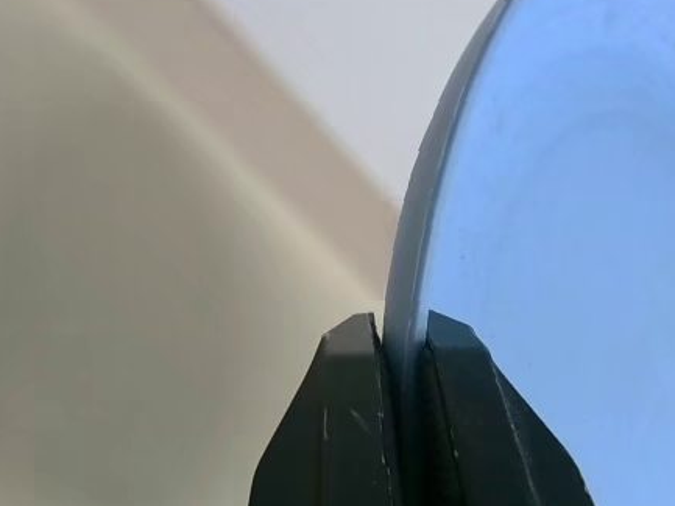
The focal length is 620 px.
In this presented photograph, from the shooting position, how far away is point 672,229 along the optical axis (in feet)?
0.55

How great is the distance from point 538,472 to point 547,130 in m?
0.09

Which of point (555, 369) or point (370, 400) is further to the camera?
point (555, 369)

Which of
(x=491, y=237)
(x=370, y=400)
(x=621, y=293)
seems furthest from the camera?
(x=621, y=293)

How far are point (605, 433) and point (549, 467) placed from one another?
0.09m

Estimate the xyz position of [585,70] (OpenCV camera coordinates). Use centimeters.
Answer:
(5.6, -4.2, 14.1)

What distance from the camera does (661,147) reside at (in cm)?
16.4

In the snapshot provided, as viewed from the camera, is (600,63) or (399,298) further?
(600,63)

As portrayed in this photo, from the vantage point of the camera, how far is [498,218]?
121 mm

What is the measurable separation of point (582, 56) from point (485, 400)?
9.8 cm

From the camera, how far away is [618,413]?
0.15m

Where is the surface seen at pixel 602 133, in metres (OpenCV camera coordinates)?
(0.063, -0.029, 0.147)

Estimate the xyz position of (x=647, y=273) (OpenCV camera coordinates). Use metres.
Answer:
(0.080, 0.005, 0.158)

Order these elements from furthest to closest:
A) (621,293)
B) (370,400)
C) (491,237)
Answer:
(621,293) → (491,237) → (370,400)

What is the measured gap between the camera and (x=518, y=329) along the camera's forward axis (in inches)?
4.93

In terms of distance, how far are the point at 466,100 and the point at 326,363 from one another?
0.141 feet

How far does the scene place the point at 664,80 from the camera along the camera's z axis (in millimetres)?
162

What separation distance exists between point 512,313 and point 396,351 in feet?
0.16

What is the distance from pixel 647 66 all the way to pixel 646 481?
0.351ft

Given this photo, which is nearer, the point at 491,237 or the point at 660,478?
the point at 491,237

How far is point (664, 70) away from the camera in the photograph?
162 mm

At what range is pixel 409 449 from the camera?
0.08 metres

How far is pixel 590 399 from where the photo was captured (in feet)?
0.46
